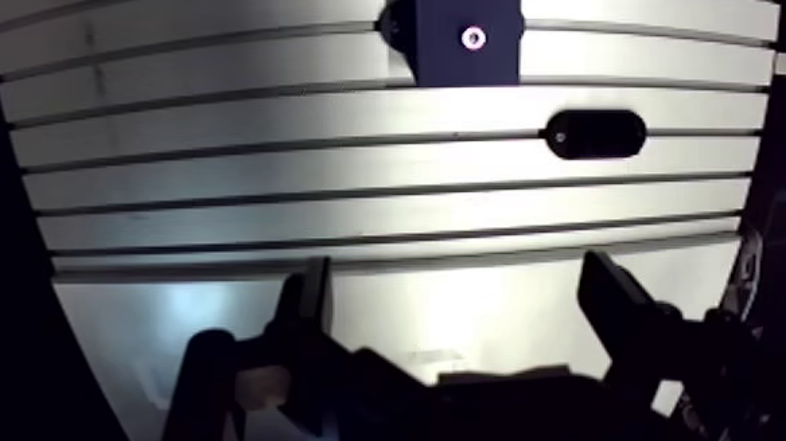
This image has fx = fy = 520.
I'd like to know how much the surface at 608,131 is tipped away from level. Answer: Approximately 44°.
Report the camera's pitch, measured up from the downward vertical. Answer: Approximately 29°.
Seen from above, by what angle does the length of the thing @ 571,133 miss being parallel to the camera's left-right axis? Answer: Approximately 2°.
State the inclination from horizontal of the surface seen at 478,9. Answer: Approximately 1°.
